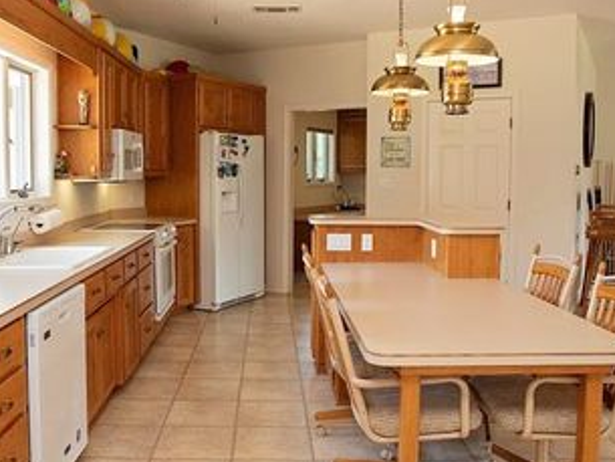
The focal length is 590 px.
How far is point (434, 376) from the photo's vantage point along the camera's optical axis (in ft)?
6.99

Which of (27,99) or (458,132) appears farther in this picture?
(458,132)

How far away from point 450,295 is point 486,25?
3.52 metres

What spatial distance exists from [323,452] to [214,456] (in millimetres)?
522

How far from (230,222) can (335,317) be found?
3.65 metres

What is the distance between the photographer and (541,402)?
2352 mm

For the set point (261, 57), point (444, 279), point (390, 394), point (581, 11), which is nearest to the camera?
point (390, 394)

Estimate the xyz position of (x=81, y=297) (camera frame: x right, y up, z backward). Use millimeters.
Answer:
(-1040, -301, -2633)

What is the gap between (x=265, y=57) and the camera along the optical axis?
6498mm

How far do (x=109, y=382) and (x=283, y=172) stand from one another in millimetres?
3687

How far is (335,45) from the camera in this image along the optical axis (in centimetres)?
624

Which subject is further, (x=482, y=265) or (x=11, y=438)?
(x=482, y=265)

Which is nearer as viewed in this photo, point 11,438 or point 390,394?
point 11,438

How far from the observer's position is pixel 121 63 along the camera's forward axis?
4431 millimetres

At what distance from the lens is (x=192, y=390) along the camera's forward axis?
3.64 m

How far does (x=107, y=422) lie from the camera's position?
315 cm

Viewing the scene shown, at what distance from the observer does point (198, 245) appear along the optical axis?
563 centimetres

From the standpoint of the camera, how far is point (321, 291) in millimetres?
2414

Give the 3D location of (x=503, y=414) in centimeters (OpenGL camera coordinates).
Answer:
(72, -68, -231)

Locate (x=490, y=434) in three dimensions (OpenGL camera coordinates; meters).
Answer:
(0.85, -0.96, -2.91)

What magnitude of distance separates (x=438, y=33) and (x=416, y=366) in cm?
131

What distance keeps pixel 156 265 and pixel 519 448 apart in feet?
8.91

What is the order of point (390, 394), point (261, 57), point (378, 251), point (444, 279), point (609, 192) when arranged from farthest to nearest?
point (609, 192) → point (261, 57) → point (378, 251) → point (444, 279) → point (390, 394)
